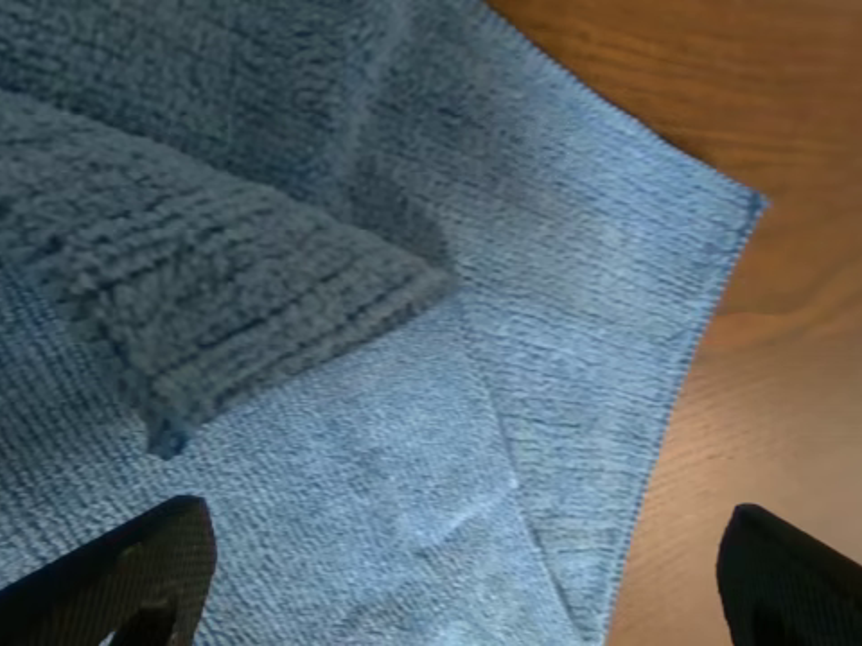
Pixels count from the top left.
1. L/R offset to the cloth near (x=203, y=180) from the tips? Reply in plain English.
1.8in left, more or less.
2. How far should the end effector advance along its axis to be level with the cloth near (x=203, y=180)? Reply in plain English.
Roughly 1.3in.
3. In the end effector frame, what up/down move lines me up with the cloth near (x=203, y=180)? Reply in plain English.
Approximately 2.0in up.
